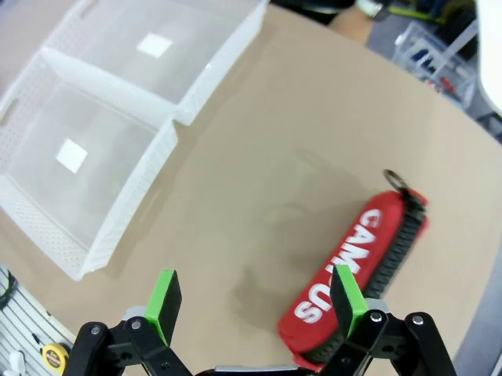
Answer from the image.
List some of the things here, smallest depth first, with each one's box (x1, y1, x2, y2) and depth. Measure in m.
- clear plastic bin: [0, 55, 177, 280], 0.353 m
- white plastic basket: [45, 0, 267, 125], 0.384 m
- yellow tape measure: [42, 343, 69, 374], 0.388 m
- clear plastic bin: [392, 23, 476, 109], 1.329 m

